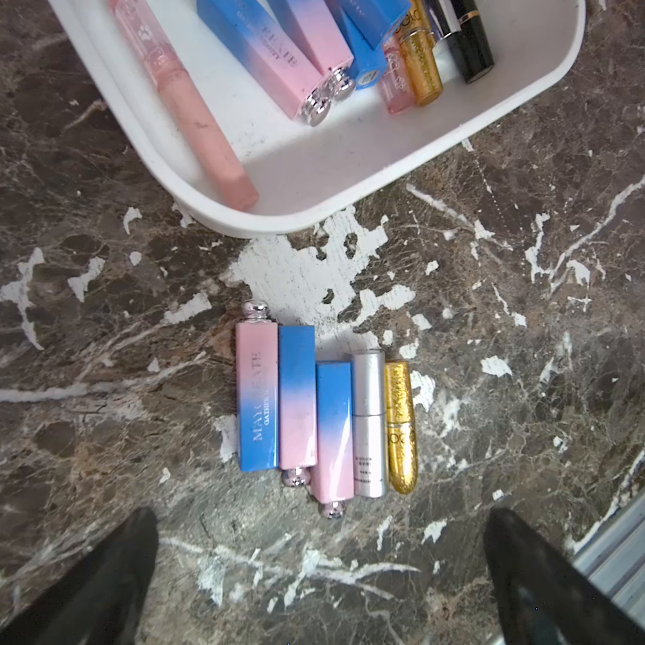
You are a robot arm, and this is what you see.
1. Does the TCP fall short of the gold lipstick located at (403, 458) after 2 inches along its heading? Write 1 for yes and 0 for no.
1
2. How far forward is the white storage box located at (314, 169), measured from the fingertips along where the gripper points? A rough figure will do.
16 centimetres in the pointing direction.
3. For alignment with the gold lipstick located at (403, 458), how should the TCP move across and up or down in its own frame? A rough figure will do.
Move 5 centimetres right and 7 centimetres down.
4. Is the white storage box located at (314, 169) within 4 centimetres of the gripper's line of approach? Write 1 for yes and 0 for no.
0
